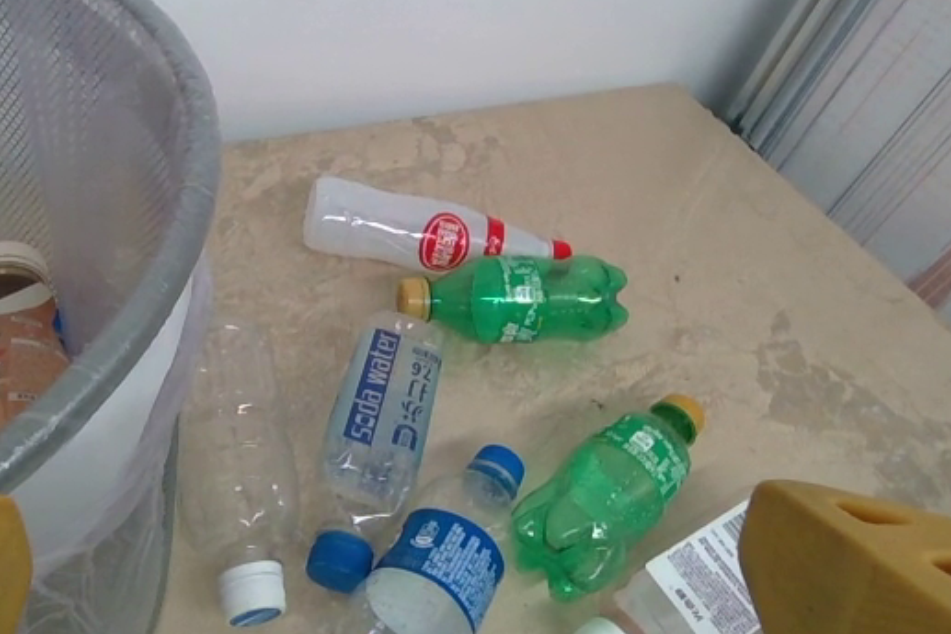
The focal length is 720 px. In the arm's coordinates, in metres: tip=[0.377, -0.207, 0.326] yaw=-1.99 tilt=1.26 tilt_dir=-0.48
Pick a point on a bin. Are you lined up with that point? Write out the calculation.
Bin: at (199, 118)
Going straight down, the gripper lands: below the picture
Gap right in the picture ≈ -0.044 m
Gap up in the picture ≈ 0.117 m
Picture right, in the arm's axes = (cos(yaw), sin(yaw)) = (cos(-1.99), sin(-1.99)) = (-0.407, -0.913)
Picture up, in the arm's axes = (-sin(yaw), cos(yaw)) = (0.913, -0.407)
Move = gap right × picture right + gap up × picture up = -0.044 × (-0.407, -0.913) + 0.117 × (0.913, -0.407) = (0.125, -0.007) m
Target = tip + move = (0.377, -0.207) + (0.125, -0.007) = (0.502, -0.214) m
Length of the move = √(0.125² + (-0.007)²) = 0.125 m
Lined up (within 0.02 m)? 0.125 ≥ 0.02, so no
